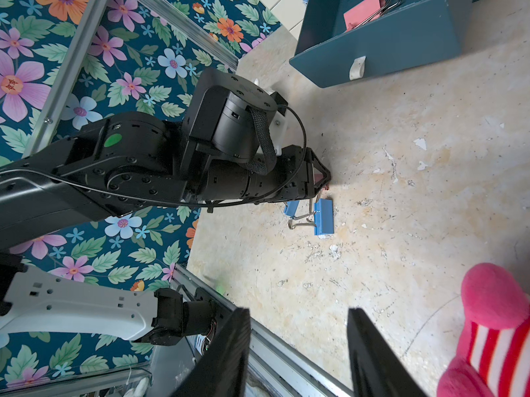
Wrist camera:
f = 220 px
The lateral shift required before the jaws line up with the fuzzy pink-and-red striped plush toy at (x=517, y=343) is 14 centimeters right.
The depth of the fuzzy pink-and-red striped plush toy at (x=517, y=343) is 15 centimeters.
